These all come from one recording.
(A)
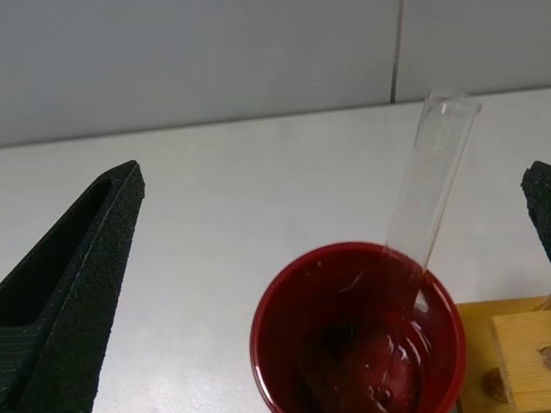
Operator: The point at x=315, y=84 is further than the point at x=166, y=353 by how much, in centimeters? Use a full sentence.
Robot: The camera's distance to the point at x=315, y=84 is greater than its distance to the point at x=166, y=353 by 4.8 centimeters.
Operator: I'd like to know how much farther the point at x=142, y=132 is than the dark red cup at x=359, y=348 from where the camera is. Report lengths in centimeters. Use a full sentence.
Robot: Relative to the camera, the point at x=142, y=132 is deeper than the dark red cup at x=359, y=348 by 12.0 centimeters.
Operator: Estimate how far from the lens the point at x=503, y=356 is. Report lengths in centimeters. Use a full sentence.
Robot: Looking through the camera, the point at x=503, y=356 is about 17.9 centimeters away.
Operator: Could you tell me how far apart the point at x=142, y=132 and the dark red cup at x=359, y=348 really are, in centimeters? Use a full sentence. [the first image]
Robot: The dark red cup at x=359, y=348 lies at a distance from the point at x=142, y=132 of about 22.8 centimeters.
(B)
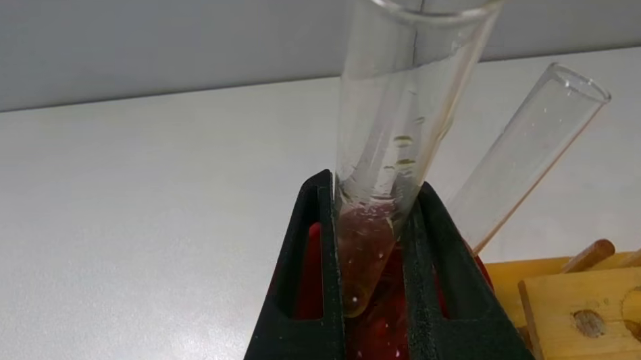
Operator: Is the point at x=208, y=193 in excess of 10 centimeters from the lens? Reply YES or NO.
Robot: YES
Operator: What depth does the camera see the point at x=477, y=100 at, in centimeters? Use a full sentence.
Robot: From the viewpoint of this photo, the point at x=477, y=100 is 30.2 centimeters away.
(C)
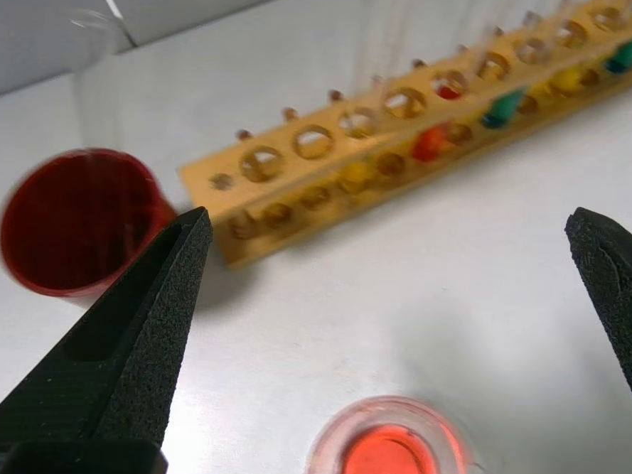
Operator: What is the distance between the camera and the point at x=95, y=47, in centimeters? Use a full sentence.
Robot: The camera sees the point at x=95, y=47 at a depth of 37.8 centimeters.
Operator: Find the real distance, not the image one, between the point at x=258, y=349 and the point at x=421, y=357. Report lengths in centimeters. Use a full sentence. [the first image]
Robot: Going straight from the point at x=258, y=349 to the point at x=421, y=357 covers 8.2 centimeters.
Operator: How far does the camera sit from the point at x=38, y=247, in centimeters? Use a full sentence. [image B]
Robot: The z-distance from the camera to the point at x=38, y=247 is 28.5 centimeters.
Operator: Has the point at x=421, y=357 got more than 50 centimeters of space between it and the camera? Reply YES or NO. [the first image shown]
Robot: NO
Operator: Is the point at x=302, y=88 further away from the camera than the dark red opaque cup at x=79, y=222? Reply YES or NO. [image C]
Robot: YES
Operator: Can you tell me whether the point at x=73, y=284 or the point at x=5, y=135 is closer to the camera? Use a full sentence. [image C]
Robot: The point at x=73, y=284 and the point at x=5, y=135 differ in depth, and the closer of them is the point at x=73, y=284.
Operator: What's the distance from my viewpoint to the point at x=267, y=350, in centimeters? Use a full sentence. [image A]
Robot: The camera is separated from the point at x=267, y=350 by 20.7 centimeters.
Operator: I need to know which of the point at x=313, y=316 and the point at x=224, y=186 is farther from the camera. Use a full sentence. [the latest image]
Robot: Out of the point at x=313, y=316 and the point at x=224, y=186, the one further from the camera is the point at x=313, y=316.
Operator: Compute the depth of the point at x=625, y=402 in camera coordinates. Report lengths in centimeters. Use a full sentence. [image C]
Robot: Along the camera's viewing axis, the point at x=625, y=402 is 27.3 centimeters out.
